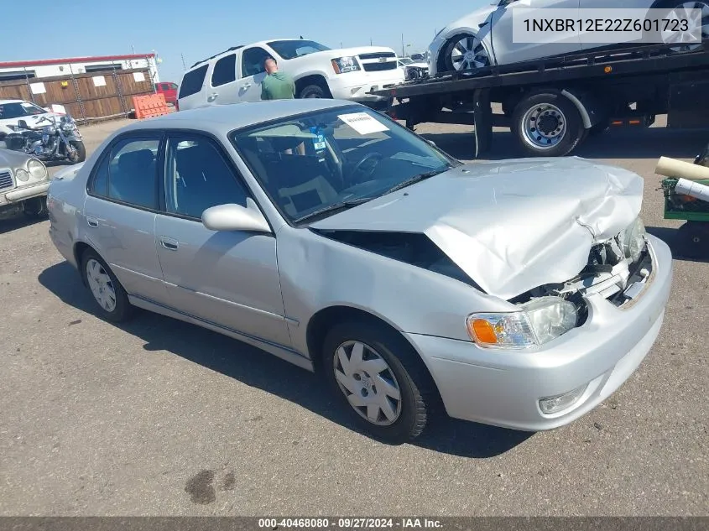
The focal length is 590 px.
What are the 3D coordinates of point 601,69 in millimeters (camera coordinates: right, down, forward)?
(3309, -2633, 7977)

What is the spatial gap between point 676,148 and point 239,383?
7853 millimetres

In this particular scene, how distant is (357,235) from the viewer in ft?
9.77

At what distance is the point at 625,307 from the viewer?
9.10 ft

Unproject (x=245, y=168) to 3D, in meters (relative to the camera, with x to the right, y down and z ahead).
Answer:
(-0.63, -0.56, 3.43)

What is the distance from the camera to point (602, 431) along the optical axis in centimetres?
295

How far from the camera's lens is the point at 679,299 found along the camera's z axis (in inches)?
166

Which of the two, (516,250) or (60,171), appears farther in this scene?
(60,171)

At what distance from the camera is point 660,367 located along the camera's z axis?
11.2 ft

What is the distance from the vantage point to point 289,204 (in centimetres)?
332

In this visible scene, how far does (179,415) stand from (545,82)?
7.09m

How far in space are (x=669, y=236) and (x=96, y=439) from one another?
16.2ft

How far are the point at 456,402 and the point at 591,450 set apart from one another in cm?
74

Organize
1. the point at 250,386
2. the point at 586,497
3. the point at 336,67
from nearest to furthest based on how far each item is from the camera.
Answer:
the point at 586,497, the point at 250,386, the point at 336,67

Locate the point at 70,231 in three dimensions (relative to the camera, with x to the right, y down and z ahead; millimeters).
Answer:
(-2319, -274, 4863)

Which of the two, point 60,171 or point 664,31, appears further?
point 664,31

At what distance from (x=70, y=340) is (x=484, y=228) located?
11.8 ft

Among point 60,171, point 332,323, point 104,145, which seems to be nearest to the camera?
point 332,323

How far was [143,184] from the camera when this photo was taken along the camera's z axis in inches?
163

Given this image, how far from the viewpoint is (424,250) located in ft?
9.53

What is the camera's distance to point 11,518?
2.86 m

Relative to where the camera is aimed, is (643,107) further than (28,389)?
Yes

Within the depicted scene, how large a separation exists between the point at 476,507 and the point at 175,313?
2458 mm
